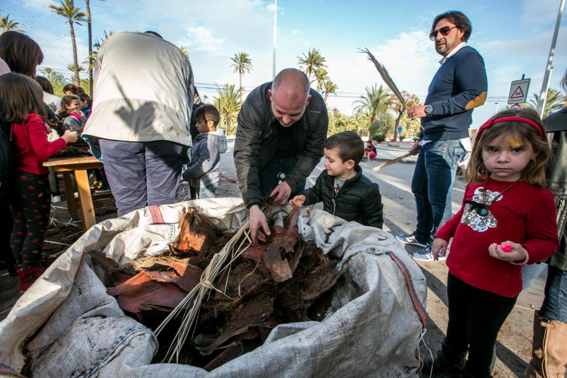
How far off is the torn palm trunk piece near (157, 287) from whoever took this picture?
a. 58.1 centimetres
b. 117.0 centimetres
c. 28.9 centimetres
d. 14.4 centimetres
b. 117.0 centimetres
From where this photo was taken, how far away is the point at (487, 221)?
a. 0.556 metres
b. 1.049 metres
b. 1.049 metres
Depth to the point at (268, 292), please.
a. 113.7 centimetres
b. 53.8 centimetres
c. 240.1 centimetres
a. 113.7 centimetres
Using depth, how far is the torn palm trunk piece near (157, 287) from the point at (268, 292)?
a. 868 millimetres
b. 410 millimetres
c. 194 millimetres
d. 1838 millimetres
b. 410 millimetres
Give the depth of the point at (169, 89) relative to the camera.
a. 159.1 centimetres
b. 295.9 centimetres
a. 159.1 centimetres
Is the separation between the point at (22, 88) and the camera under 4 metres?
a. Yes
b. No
a. Yes
